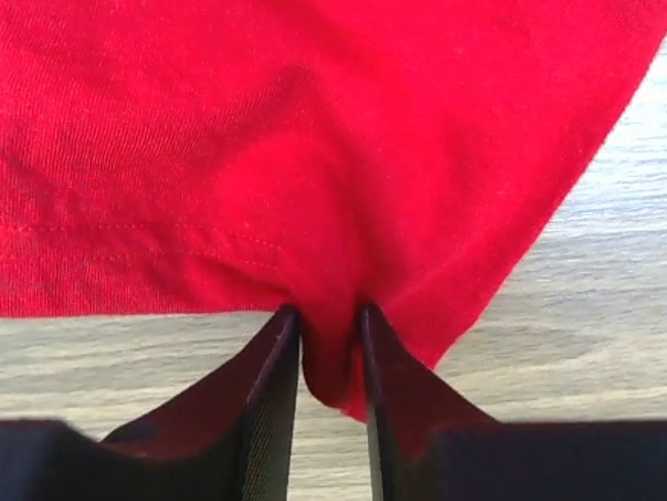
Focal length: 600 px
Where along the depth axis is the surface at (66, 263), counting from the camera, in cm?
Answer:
14.1 cm.
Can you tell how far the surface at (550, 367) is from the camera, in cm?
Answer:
15.7 cm.
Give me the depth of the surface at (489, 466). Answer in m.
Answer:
0.032 m.
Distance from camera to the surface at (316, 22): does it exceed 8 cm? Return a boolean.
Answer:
True
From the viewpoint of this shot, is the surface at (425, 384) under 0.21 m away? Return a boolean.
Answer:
True
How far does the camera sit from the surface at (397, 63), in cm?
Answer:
12.0 cm.
